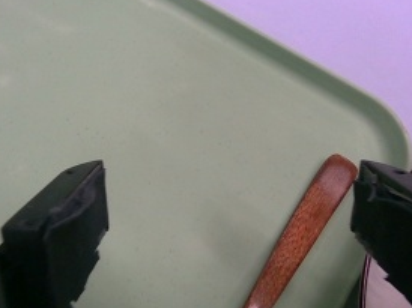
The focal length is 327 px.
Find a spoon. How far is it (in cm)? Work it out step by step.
Location: (293, 243)
Opposite edges: (276, 243), (303, 260)
Apparent span = sqrt((303 - 276)**2 + (260 - 243)**2) = 32 px
Real span ~ 1.3 cm
Distance = focal length * real span / apparent span = 327 * 1.3 / 32 = 13.3 cm
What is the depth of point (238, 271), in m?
0.144
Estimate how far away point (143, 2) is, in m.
0.209
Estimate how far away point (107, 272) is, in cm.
14.3
